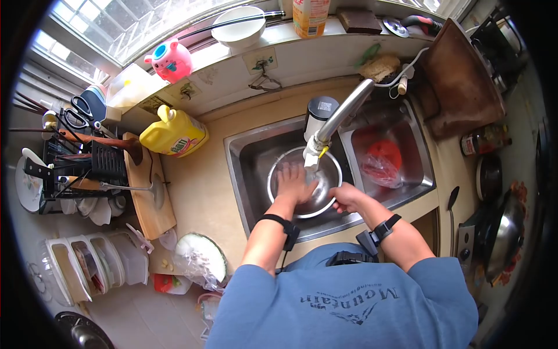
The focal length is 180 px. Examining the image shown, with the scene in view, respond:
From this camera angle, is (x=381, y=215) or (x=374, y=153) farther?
(x=374, y=153)

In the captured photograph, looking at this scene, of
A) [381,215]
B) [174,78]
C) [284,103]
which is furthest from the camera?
[284,103]

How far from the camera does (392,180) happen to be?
612 mm

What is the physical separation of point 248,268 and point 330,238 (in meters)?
0.313

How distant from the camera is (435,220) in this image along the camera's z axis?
0.518 meters

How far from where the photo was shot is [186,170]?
1.914ft

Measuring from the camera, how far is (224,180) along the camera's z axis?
56.7cm

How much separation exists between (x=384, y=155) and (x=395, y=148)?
0.064 metres

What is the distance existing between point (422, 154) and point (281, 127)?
56.2 cm

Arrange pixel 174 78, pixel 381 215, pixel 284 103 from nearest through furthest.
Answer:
pixel 174 78 → pixel 381 215 → pixel 284 103

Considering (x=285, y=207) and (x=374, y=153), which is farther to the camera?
(x=374, y=153)

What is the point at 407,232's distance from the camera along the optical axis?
0.290 metres

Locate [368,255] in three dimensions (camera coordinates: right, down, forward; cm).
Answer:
(20.2, 21.1, 33.0)

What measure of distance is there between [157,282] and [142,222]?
0.602m

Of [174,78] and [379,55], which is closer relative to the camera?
[174,78]

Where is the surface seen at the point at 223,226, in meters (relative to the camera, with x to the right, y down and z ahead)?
(-0.183, 0.210, 0.543)

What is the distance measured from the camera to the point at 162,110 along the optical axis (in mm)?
347

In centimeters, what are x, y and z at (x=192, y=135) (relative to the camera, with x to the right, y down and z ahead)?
(-26.2, -8.3, 49.0)

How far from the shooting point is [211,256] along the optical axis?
1.688 ft

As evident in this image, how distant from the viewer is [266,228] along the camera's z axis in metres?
0.358

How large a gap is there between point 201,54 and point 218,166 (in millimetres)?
356

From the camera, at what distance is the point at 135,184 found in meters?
0.376

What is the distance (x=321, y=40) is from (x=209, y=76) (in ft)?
0.942
